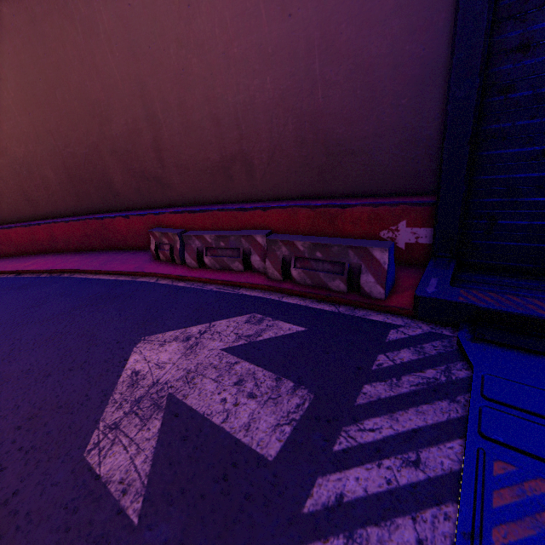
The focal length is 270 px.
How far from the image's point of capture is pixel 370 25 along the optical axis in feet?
15.5

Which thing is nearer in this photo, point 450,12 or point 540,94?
point 540,94

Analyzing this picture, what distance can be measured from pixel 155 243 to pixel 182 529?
23.5 ft

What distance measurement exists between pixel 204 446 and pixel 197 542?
0.79 m

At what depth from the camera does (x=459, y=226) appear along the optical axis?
15.1ft

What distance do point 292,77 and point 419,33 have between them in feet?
7.85

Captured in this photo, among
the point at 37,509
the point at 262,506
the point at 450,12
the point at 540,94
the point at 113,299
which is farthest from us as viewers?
the point at 113,299

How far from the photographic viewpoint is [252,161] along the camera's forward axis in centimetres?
704

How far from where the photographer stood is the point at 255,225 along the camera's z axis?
23.5 ft

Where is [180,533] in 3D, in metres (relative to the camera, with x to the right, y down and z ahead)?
(-0.75, 2.14, 2.24)

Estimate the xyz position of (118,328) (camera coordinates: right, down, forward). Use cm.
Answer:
(-300, 109, 532)

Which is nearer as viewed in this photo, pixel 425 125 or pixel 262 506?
pixel 262 506

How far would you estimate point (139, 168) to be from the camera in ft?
28.8

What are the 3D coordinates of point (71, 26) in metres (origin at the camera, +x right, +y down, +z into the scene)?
(-5.55, -6.77, 7.51)

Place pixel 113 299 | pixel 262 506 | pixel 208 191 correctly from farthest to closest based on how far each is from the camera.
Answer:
pixel 208 191 → pixel 113 299 → pixel 262 506

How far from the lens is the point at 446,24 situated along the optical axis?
13.9 ft

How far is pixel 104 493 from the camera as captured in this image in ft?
8.55

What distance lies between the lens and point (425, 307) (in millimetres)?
4027

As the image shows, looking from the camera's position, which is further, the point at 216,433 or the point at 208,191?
the point at 208,191

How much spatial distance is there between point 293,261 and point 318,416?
3049 millimetres

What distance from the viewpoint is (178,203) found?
883 centimetres

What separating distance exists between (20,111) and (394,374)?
13.5 meters

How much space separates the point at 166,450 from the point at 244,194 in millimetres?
6211
